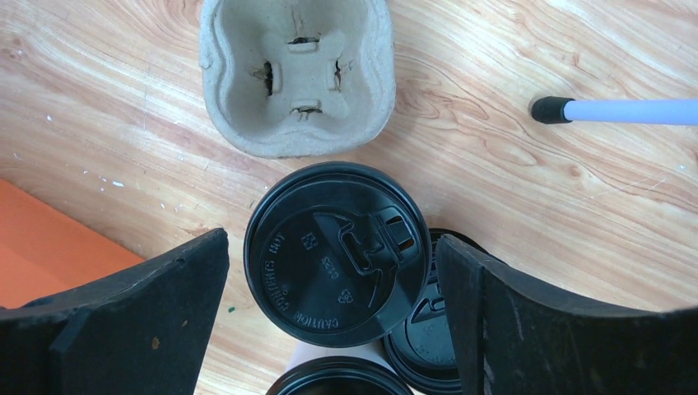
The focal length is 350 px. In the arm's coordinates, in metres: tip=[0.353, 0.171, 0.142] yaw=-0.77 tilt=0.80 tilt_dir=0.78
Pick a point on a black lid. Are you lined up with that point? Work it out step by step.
Black lid: pixel (337, 242)
Where the gripper would land if lowered vertically: (331, 238)
Offset right in the picture ≈ 0.003 m
Offset up in the picture ≈ -0.001 m
Picture right, in the arm's axes = (cos(yaw), sin(yaw)) = (cos(-0.77), sin(-0.77)) = (0.718, -0.696)
Picture up, in the arm's axes = (-sin(yaw), cos(yaw)) = (0.696, 0.718)
Move = offset right × picture right + offset up × picture up = 0.003 × (0.718, -0.696) + (-0.001) × (0.696, 0.718) = (0.001, -0.003) m
Target = tip + move = (0.353, 0.171) + (0.001, -0.003) = (0.354, 0.168) m
Distance to move = √(0.001² + (-0.003)²) = 0.003 m
Lined up (within 0.02 m)? 0.003 < 0.02, so yes
